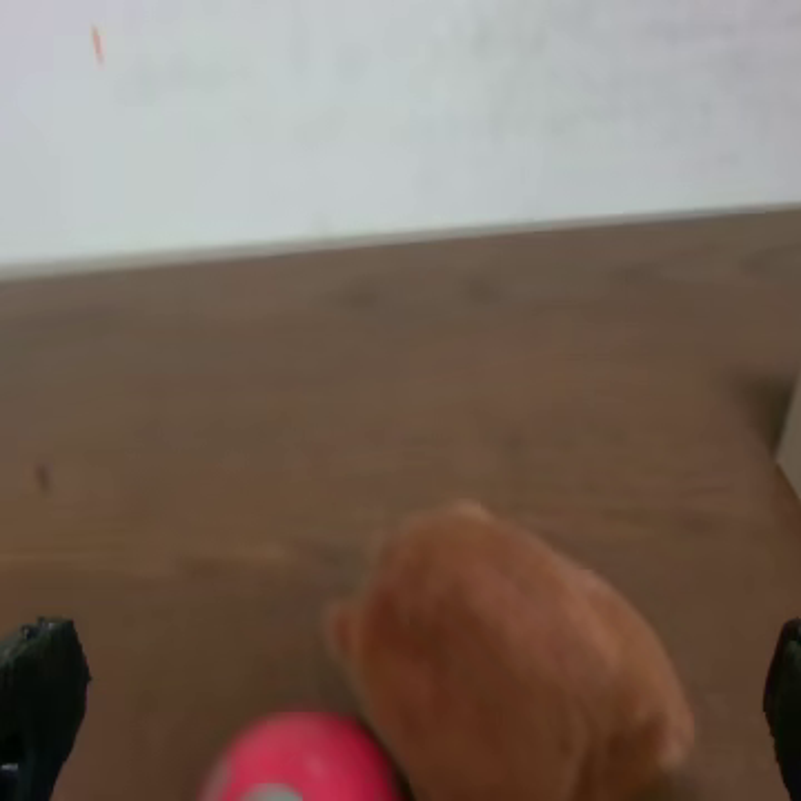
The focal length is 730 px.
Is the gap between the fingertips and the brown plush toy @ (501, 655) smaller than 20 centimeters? Yes.
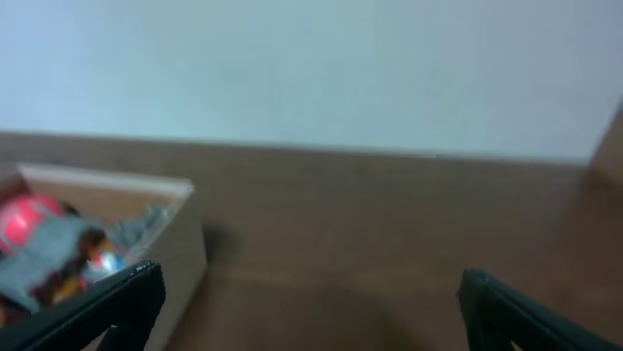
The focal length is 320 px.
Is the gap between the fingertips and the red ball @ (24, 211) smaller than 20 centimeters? No.
